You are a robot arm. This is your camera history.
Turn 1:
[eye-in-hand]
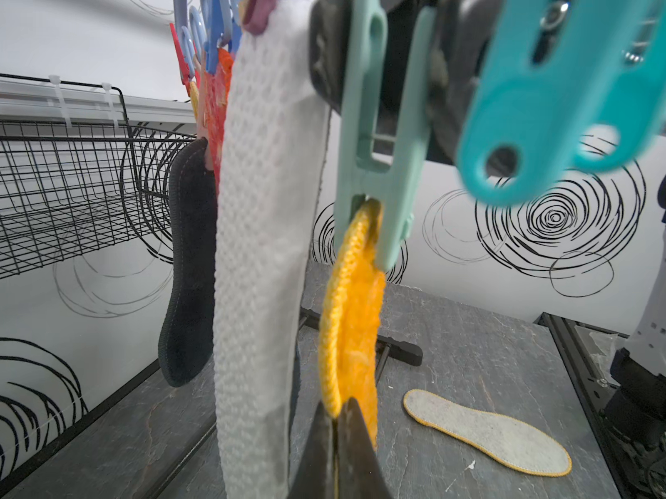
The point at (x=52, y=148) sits 34 cm from the camera.
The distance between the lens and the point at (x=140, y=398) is 44 cm.
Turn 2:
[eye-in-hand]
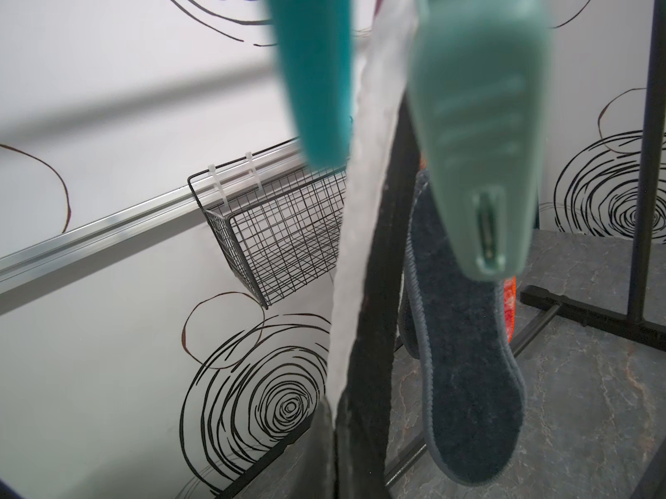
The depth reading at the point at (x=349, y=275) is 8 cm.
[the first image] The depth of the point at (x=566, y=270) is 67 cm.
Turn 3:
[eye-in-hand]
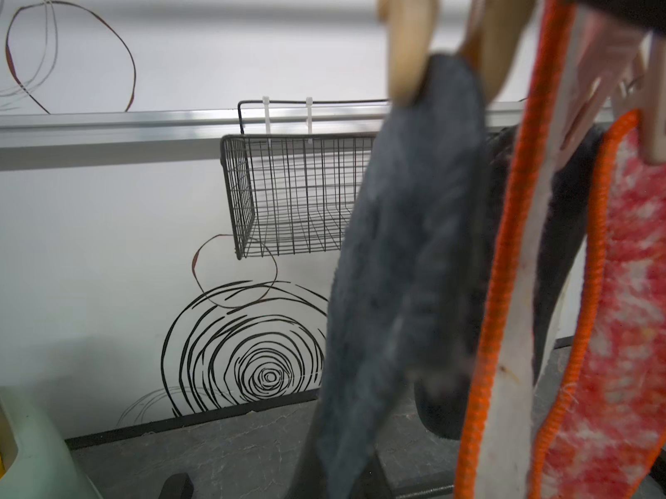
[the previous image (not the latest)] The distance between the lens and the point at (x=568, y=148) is 64 cm.
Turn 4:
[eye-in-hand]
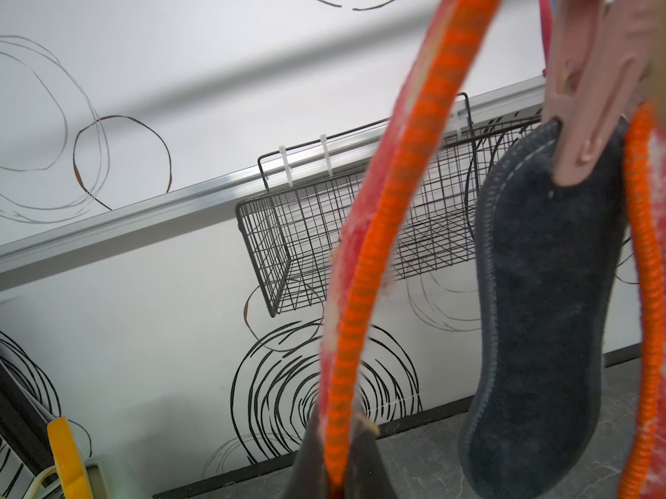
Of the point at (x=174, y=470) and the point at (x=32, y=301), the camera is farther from the point at (x=174, y=470).
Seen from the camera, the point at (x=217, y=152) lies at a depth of 36 cm.
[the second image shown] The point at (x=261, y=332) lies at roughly 47 cm from the camera.
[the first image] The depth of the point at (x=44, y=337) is 38 cm.
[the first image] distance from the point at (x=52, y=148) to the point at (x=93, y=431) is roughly 36 cm
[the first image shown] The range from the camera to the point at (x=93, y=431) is 39 cm.
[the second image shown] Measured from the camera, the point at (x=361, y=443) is 7 cm away.
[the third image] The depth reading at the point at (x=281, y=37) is 33 cm.
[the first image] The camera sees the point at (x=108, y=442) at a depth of 38 cm.
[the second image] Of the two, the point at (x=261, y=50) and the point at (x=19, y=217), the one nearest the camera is the point at (x=19, y=217).
